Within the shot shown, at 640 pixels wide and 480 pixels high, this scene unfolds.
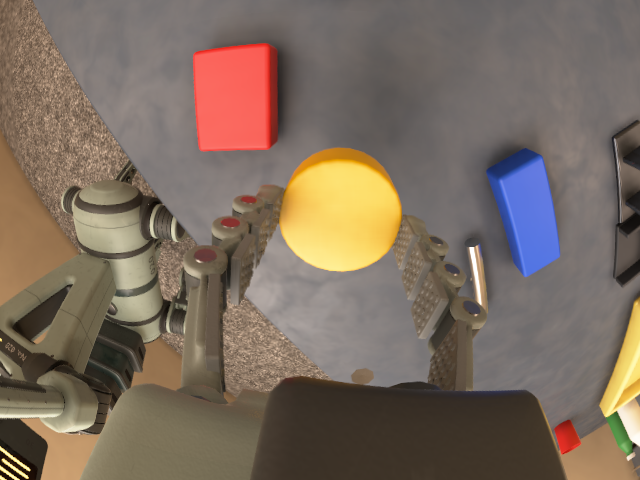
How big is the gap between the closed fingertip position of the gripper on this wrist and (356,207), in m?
0.02

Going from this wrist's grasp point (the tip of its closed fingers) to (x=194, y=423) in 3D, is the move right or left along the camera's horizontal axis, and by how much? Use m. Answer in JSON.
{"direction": "left", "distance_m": 0.029}

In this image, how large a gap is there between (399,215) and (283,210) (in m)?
0.06

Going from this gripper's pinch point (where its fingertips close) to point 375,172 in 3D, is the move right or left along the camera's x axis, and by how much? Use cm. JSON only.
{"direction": "right", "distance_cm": 1.8}

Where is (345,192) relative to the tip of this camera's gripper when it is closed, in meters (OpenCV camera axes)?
(0.003, -0.021, 0.003)

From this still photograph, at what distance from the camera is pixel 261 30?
0.18 metres

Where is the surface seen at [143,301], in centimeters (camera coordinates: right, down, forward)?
(-52.2, 18.2, 74.6)

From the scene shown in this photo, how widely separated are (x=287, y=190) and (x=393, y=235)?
2.53 inches

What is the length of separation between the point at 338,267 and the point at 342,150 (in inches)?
2.73

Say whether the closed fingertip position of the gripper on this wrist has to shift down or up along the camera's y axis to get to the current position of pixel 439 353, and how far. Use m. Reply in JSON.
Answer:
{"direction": "down", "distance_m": 0.044}

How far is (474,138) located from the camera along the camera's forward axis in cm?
21.6

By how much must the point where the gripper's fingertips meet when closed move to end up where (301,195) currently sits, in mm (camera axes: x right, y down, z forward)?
(-20, -20, 6)

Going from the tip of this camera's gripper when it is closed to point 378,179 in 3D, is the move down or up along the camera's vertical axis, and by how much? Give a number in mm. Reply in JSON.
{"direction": "up", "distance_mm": 27}

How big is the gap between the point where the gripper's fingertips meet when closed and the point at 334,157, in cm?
3.9

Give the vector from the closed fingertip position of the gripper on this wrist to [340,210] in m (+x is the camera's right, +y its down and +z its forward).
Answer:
(0.001, -0.012, 0.008)

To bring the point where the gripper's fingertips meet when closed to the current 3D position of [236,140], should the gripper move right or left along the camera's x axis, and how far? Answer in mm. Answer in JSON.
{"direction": "left", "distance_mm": 72}

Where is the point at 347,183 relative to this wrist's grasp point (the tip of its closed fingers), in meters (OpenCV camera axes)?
(0.004, -0.025, 0.000)

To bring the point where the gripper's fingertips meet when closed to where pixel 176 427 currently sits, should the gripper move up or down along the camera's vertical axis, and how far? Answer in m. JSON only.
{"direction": "down", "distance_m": 0.031}

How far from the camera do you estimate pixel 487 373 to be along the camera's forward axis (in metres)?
0.37

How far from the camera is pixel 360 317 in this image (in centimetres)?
32.1
